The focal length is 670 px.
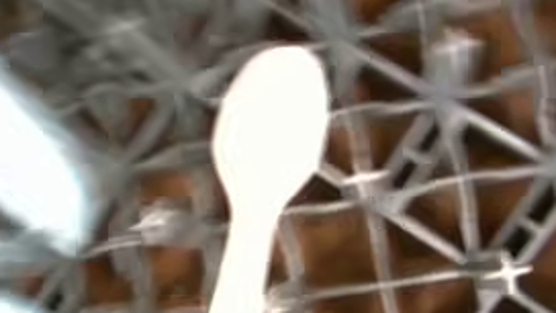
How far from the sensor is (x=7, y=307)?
0.258 meters

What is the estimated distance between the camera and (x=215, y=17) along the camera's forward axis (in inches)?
12.75

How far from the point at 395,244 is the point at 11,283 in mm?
190

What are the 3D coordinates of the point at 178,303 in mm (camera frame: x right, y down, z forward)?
(-49, 72, 318)

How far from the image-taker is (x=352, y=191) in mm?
305

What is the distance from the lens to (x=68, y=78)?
0.334 meters

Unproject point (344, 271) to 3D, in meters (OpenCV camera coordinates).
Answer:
(0.029, 0.052, 0.307)

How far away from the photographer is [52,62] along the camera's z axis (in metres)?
0.336

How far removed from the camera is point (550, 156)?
29.3cm

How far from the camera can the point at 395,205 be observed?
0.301 m

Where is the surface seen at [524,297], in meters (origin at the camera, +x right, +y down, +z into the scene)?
(0.099, 0.059, 0.289)

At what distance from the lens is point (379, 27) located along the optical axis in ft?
1.019

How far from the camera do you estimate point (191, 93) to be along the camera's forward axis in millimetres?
320

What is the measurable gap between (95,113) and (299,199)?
0.111 metres

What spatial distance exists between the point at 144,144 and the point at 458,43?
0.157m

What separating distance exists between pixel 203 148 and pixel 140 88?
45 mm
